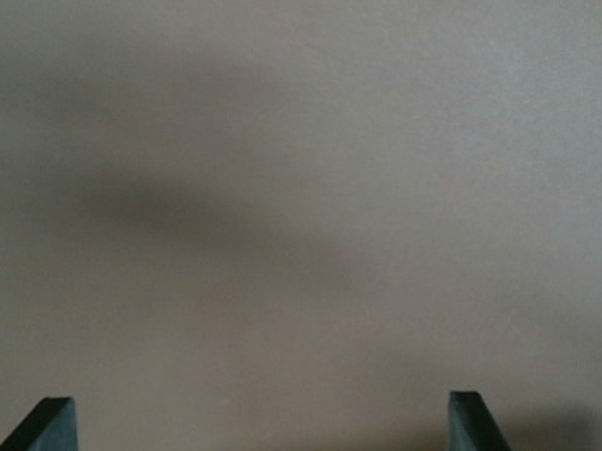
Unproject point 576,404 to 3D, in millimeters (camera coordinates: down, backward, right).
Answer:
(93, -334, 144)

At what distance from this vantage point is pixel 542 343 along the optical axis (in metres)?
0.33

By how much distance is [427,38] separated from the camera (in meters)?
0.28

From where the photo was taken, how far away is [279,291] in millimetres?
316

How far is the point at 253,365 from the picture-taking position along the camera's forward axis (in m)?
0.33

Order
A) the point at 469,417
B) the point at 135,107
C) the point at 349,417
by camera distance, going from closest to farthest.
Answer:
the point at 469,417
the point at 135,107
the point at 349,417

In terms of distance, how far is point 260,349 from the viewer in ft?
1.06

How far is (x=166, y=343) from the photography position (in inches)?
12.69

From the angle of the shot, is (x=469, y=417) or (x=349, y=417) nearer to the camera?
(x=469, y=417)

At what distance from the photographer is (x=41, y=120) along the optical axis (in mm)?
292

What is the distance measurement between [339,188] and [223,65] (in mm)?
80

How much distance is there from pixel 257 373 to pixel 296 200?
0.09 metres

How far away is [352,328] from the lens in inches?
12.66

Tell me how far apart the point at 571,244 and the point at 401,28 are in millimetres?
136

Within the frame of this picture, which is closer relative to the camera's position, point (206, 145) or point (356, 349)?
point (206, 145)

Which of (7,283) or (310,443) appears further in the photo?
(310,443)

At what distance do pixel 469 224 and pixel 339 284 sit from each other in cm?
7.0

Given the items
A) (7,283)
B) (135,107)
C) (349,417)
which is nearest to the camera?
(135,107)

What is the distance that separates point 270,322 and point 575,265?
0.15 metres

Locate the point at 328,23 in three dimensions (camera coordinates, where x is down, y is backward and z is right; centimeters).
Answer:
(-9.3, -28.2, 1.3)

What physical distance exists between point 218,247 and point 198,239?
10mm

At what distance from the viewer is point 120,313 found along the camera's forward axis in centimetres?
31.8

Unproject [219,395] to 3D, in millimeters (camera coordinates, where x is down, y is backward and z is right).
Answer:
(86, -330, -42)
